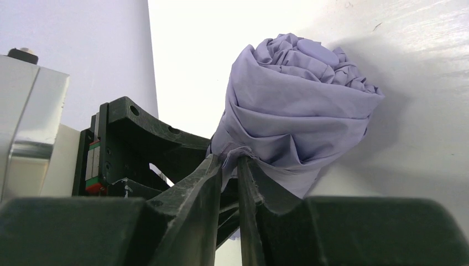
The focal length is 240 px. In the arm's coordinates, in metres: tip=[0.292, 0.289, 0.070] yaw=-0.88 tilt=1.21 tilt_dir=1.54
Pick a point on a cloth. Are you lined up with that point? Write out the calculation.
Cloth: at (302, 102)
Where the gripper would land if lowered straight down: (228, 161)
Offset right in the picture ≈ 0.040 m
Offset up in the picture ≈ 0.039 m
Picture right, in the arm's axes = (cos(yaw), sin(yaw)) = (cos(-0.88), sin(-0.88)) = (0.637, -0.771)
Picture up, in the arm's axes = (-sin(yaw), cos(yaw)) = (0.771, 0.637)
Move = offset right × picture right + offset up × picture up = 0.040 × (0.637, -0.771) + 0.039 × (0.771, 0.637) = (0.056, -0.006) m
Goal = tip + move = (0.292, 0.289) + (0.056, -0.006) = (0.348, 0.283) m
Length of the move = √(0.056² + (-0.006)²) = 0.056 m
Lined up (within 0.02 m)? 0.056 ≥ 0.02, so no
